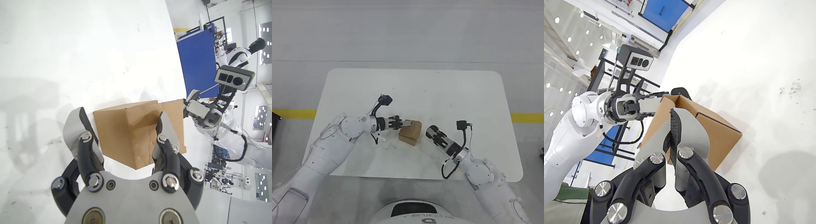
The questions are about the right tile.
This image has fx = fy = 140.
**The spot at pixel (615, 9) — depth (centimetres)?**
about 296.2 cm

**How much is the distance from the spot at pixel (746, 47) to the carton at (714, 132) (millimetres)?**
about 183 mm

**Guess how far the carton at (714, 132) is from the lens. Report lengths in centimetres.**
about 19.2 cm

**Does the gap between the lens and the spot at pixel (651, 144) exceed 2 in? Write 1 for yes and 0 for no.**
1

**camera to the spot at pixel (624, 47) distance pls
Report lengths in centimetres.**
about 25.9 cm

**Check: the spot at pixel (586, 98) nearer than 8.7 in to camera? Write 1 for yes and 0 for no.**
0

